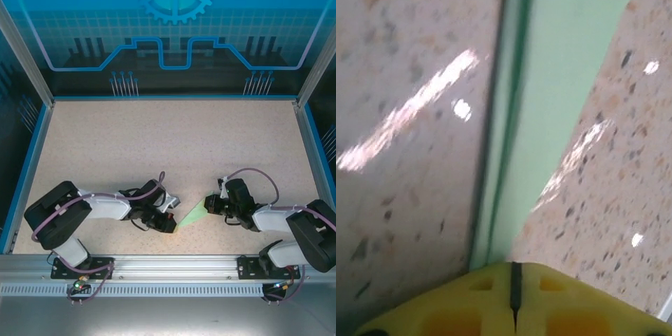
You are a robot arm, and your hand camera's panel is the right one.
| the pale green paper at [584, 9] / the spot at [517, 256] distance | 2 inches. |
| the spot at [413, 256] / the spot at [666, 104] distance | 4 inches. |
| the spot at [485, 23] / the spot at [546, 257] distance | 2 inches. |
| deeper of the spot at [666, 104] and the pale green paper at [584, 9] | The spot at [666, 104]. |
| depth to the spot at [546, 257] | 4 inches. |
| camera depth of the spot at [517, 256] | 4 inches. |
